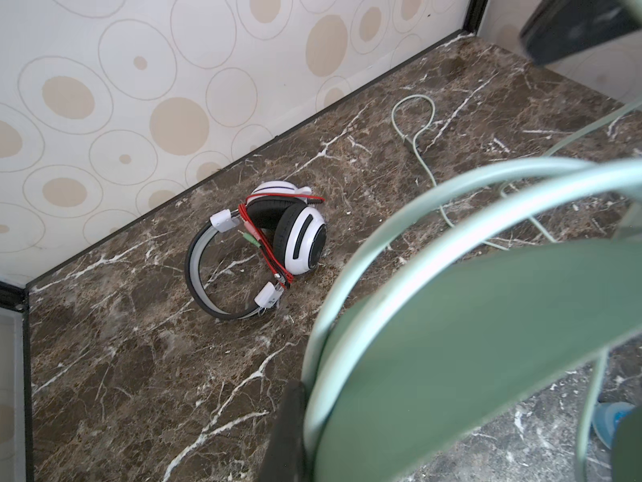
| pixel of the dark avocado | not in the image |
